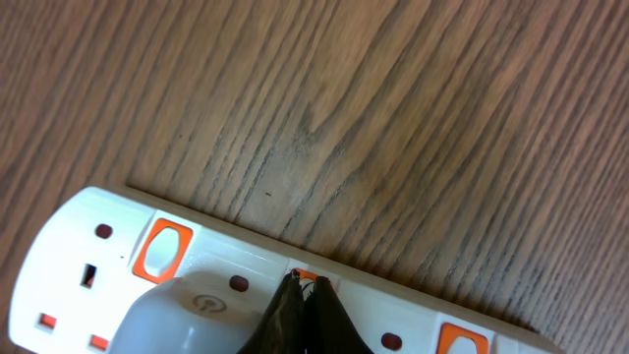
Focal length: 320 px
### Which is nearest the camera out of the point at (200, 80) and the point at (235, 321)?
the point at (235, 321)

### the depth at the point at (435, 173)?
12.9 cm

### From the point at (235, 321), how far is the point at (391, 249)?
7.0 cm

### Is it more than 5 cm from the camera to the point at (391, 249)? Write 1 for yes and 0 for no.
1

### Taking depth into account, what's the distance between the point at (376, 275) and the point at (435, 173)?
4.8 cm

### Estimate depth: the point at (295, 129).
13.6 cm

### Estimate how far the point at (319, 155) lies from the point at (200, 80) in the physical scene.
6.4 cm

